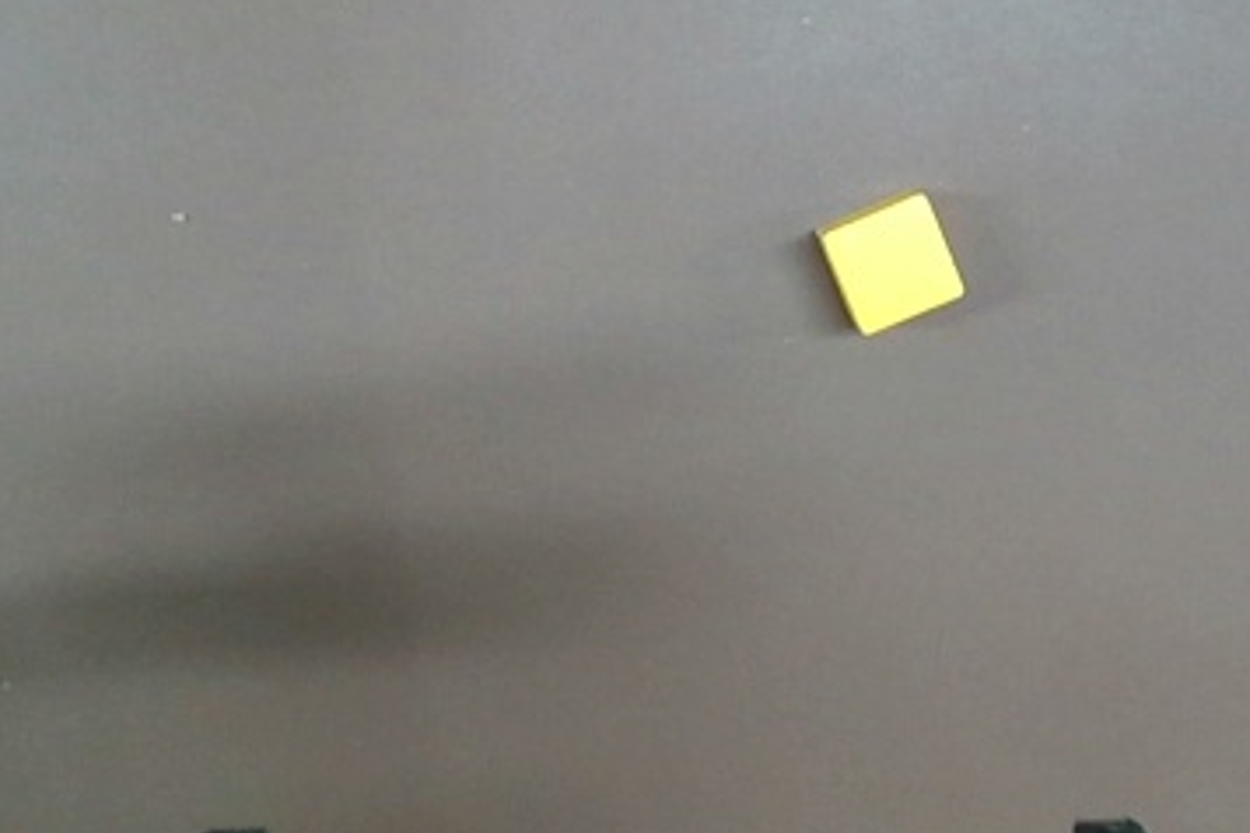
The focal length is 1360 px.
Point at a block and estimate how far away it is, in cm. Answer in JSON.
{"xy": [887, 264], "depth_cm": 61.7}
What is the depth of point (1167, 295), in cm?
66.0
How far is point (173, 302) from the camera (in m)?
0.654
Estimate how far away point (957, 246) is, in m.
0.655
